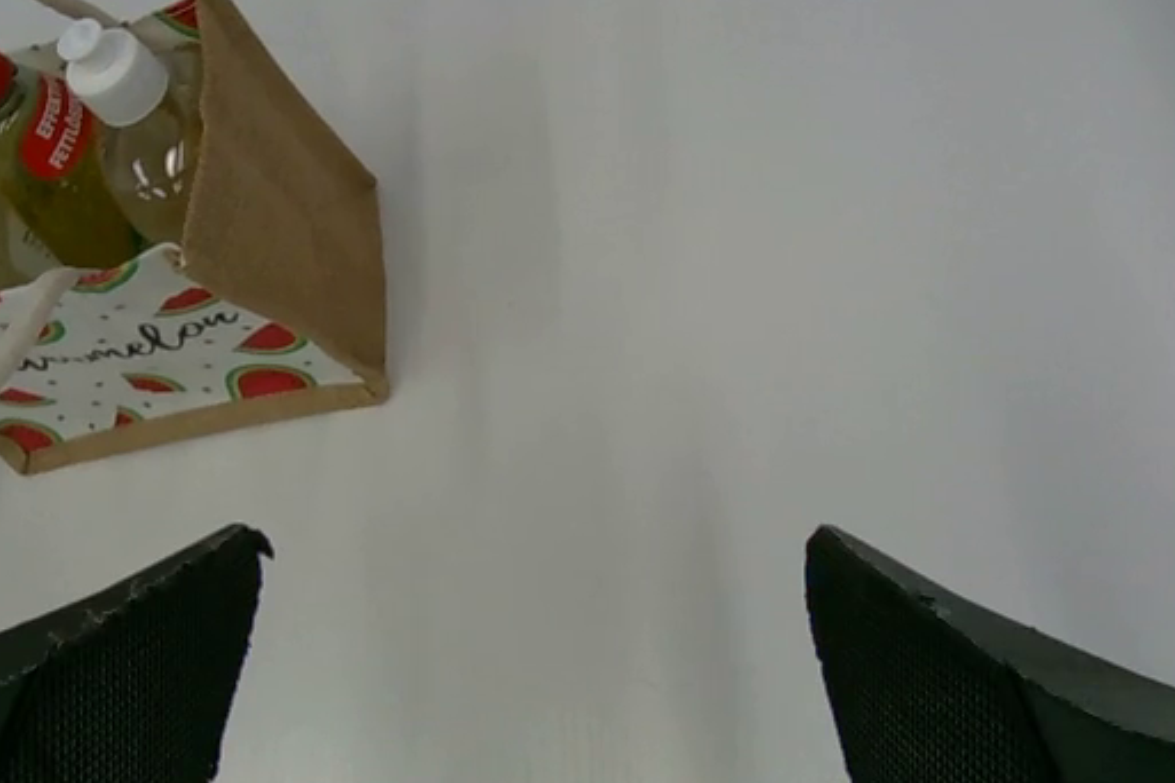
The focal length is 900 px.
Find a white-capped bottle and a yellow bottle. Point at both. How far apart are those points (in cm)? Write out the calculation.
White-capped bottle: at (120, 78), depth ~ 31.9 cm
Yellow bottle: at (28, 129), depth ~ 33.6 cm
Difference in the image plane ~ 4.5 cm
Depth difference = 33.6 - 31.9 = 1.7 cm
Distance = sqrt(difference in the image plane**2 + depth difference**2) = sqrt(4.5**2 + 1.7**2) = 4.8 cm
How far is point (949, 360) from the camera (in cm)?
39.0
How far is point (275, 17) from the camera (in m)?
0.572
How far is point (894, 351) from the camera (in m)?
0.397
